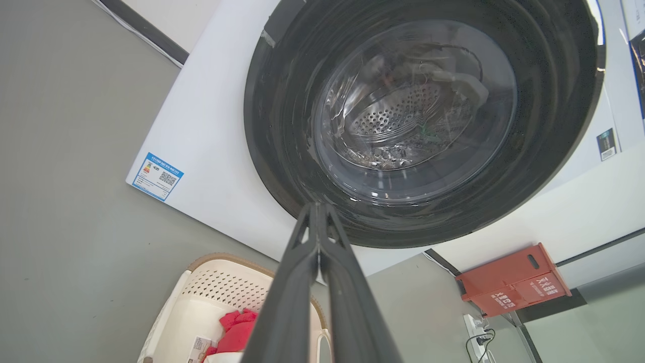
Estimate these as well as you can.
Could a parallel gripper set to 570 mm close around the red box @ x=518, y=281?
yes

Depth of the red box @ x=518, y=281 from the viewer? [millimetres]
approx. 1089 mm

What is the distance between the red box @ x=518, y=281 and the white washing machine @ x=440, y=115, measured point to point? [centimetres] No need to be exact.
approx. 117 cm

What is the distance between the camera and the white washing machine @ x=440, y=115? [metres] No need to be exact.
approx. 0.39 m

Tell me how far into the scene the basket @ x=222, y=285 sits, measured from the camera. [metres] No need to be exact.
approx. 0.44 m

